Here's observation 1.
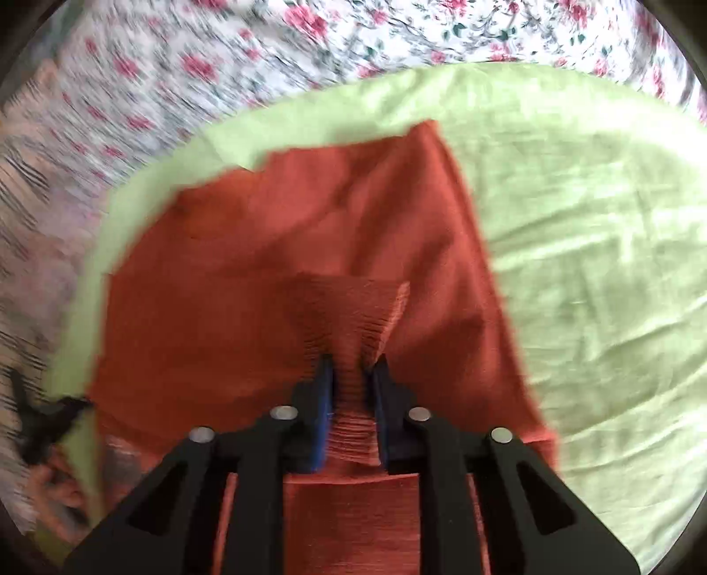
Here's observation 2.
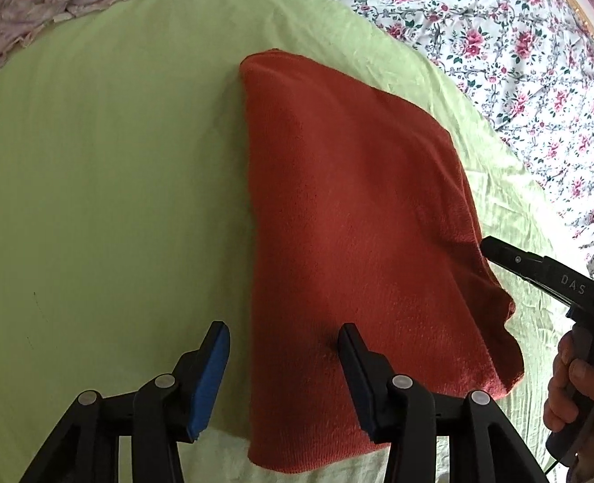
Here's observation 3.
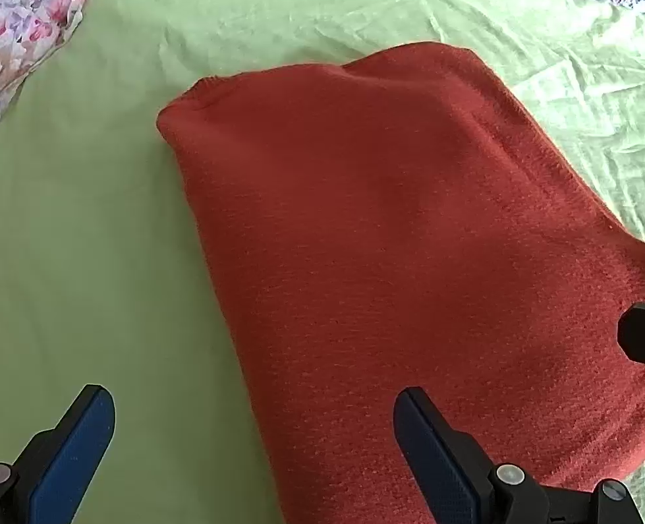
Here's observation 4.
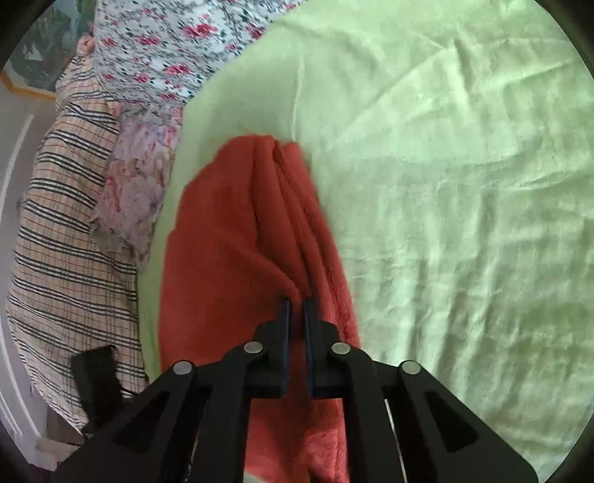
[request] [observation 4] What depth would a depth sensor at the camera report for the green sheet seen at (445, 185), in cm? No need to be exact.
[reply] 10 centimeters
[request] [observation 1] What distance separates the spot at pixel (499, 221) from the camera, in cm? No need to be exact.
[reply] 15 centimeters
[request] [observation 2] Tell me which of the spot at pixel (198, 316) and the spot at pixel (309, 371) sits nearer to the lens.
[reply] the spot at pixel (309, 371)
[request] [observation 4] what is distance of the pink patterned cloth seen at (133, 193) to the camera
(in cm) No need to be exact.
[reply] 45 centimeters
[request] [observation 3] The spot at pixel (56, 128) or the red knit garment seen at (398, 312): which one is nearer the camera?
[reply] the red knit garment seen at (398, 312)
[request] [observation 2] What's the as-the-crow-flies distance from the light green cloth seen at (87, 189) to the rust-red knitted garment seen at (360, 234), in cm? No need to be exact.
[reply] 19 centimeters
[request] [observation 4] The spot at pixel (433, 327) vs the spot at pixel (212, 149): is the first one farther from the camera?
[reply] nope
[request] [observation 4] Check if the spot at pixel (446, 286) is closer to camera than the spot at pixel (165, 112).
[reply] yep
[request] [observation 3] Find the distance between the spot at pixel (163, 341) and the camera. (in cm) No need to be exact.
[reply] 22 centimeters
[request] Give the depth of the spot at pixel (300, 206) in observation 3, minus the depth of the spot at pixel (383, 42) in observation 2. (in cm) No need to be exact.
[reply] -13 centimeters
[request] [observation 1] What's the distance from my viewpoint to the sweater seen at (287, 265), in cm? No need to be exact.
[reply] 18 centimeters
